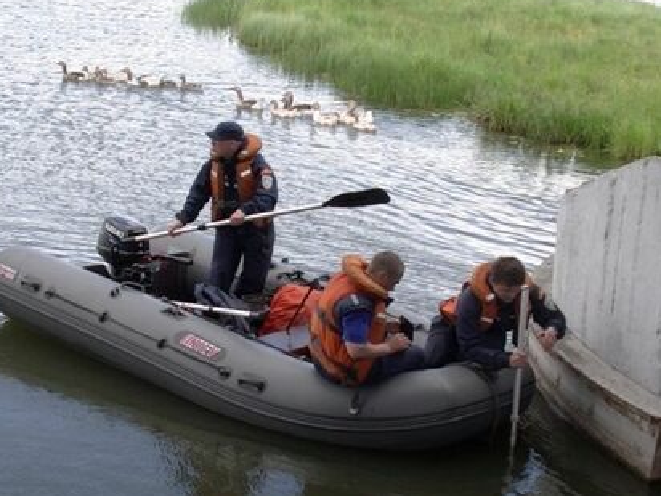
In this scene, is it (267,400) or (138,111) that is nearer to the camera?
(267,400)

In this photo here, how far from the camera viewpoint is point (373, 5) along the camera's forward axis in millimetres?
25095

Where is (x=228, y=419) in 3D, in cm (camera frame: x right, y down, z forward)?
(-60, 101, 715)

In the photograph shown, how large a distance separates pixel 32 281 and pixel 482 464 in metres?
3.22

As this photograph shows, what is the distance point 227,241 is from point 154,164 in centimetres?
522

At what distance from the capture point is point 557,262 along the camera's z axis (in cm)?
765

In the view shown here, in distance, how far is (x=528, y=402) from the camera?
6.94 m

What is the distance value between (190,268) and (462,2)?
1888 centimetres

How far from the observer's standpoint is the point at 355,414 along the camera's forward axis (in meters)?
6.67

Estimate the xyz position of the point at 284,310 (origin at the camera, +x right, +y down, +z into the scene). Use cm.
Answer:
(-29, 39, 760)

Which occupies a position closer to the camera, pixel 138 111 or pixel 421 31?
pixel 138 111

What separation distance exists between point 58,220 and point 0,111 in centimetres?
460

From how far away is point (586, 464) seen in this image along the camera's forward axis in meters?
6.92

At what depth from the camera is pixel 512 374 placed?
6.83 metres

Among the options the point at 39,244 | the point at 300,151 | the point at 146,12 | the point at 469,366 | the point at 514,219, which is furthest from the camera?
the point at 146,12

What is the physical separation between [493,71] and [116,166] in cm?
733

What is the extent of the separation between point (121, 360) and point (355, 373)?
5.70ft

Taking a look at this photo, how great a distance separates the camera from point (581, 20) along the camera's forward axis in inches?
1012

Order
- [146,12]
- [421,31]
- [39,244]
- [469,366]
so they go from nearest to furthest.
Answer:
[469,366], [39,244], [421,31], [146,12]

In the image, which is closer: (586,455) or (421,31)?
(586,455)

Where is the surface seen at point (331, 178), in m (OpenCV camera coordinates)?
(0.01, -0.74, 13.06)

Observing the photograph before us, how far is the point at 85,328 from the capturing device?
25.3 ft

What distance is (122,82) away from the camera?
56.4 feet
